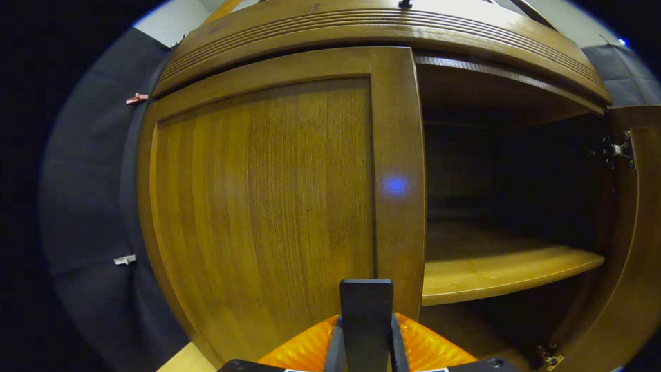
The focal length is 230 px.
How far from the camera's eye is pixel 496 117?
1.084 feet

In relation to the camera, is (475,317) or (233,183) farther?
(475,317)

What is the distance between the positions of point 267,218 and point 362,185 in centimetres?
7.6

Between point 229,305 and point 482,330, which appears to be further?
point 482,330

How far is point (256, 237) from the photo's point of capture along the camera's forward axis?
0.537ft

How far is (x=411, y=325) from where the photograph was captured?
0.102m

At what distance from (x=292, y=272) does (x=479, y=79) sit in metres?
0.265

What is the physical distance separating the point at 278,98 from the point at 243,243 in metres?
0.131

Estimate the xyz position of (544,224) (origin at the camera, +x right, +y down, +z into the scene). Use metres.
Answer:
(0.367, 0.062, 0.243)

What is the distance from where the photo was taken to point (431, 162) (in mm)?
477

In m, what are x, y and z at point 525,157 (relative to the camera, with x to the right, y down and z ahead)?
(0.376, -0.082, 0.308)

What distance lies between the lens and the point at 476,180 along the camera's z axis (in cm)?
45.9

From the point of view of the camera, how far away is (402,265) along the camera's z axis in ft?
0.474

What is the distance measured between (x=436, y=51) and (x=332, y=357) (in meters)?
0.257

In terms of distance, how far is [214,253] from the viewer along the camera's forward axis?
0.171 meters

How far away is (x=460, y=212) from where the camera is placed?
46.0 centimetres

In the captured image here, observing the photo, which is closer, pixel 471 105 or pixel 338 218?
pixel 338 218

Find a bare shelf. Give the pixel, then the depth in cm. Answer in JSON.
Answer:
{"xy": [505, 267], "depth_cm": 16.9}

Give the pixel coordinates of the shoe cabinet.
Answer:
[374, 28]
